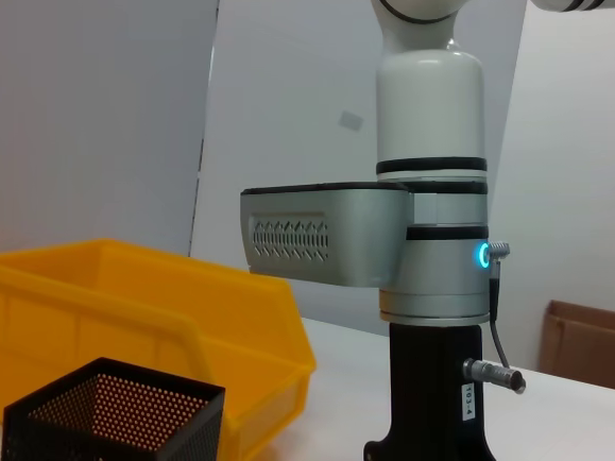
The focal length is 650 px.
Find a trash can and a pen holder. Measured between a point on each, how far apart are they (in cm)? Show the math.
Trash can: at (138, 312), depth: about 40.4 cm
Pen holder: at (108, 414), depth: about 33.7 cm
Gap in the image plane: about 4.2 cm
Depth gap = 40.4 - 33.7 = 6.7 cm
Distance = sqrt(gap in the image plane^2 + depth gap^2) = sqrt(4.2^2 + 6.7^2) = 7.9 cm
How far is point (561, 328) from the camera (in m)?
2.497
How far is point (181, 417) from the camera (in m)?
0.326
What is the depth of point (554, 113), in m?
2.333
